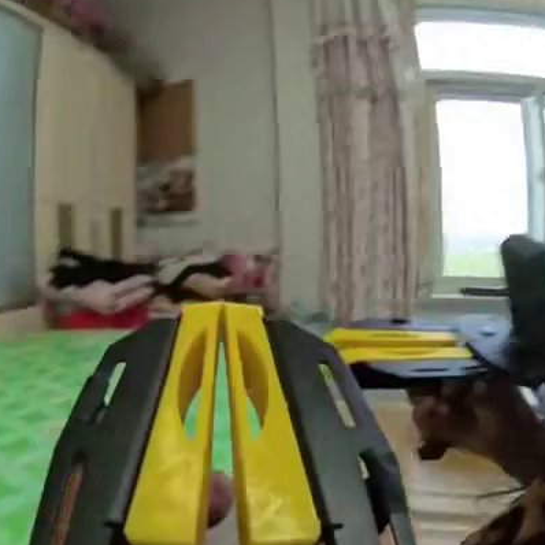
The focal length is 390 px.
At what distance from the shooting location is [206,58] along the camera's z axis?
2548 millimetres

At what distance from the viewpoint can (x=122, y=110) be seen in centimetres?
232.9

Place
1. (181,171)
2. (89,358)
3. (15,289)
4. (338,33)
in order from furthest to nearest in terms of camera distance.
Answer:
1. (181,171)
2. (338,33)
3. (15,289)
4. (89,358)

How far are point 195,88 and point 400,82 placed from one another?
1.403m

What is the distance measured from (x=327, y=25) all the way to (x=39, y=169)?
6.127ft

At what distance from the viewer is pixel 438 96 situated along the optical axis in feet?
7.970

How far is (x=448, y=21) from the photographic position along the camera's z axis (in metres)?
2.320

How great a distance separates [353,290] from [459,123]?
4.811ft

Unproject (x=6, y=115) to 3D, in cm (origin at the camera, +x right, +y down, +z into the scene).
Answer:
(-117.7, -75.7, 140.8)

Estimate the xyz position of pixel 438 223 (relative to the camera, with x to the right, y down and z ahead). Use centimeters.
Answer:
(103.3, -30.9, 229.8)

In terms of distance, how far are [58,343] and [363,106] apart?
6.517 ft

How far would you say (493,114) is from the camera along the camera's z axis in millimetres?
2431

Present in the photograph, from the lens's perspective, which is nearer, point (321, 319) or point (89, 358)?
point (89, 358)

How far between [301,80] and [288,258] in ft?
3.783

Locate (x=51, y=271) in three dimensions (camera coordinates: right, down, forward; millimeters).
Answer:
(-1065, -20, 1663)

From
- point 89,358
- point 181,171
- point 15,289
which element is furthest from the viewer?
point 181,171

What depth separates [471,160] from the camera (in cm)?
249.1

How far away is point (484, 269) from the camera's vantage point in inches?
99.84

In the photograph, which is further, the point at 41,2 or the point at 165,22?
the point at 165,22

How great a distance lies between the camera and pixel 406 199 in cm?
215.2

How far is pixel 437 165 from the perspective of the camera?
2.269 m

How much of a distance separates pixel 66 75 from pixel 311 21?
1569mm

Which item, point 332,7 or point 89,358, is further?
point 332,7
